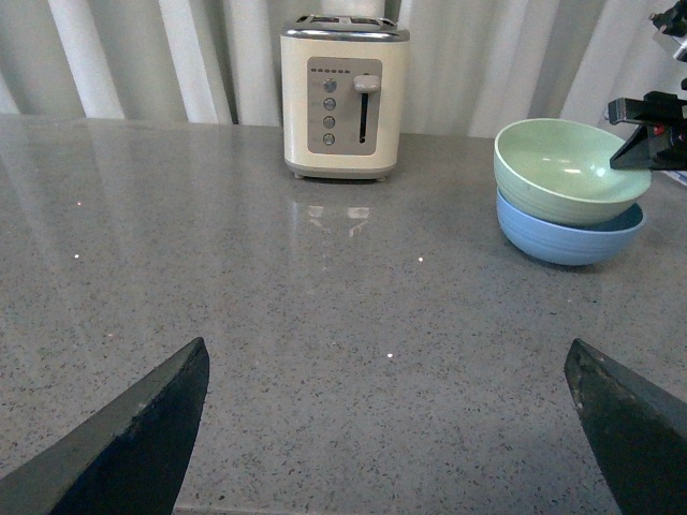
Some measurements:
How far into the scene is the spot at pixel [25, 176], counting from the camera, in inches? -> 22.3 inches
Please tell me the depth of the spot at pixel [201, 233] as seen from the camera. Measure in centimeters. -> 44.9 centimeters
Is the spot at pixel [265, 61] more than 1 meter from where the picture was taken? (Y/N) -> N
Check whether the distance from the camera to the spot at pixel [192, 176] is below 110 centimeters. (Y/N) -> Y
